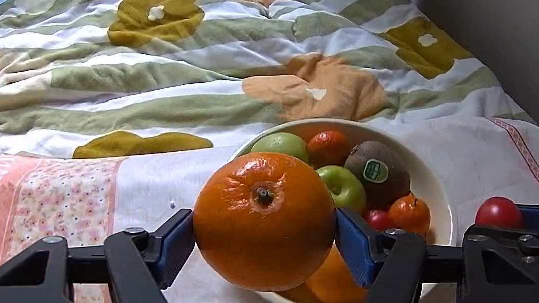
To set a sponge in the same half of the image as the kiwi near (376, 164), should the robot put it in the right or left half?
Right
Advising a photographer using on-camera flash on two matching objects: which risks being overexposed, the kiwi near (376, 164) or the large orange near (264, 222)?
The large orange
Is the horizontal gap from the bowl near (426, 184) to the right edge bigger than half the image width?
No
A tight bounding box around the round red fruit near (499, 211) must grow to also include the kiwi near (376, 164). Which side edge has to be pushed outward, the right or left one?
Left
Which side of the round red fruit near (499, 211) needs a block so the large orange near (264, 222) can't slide sideways into it, left or right, from the camera's view?
Left
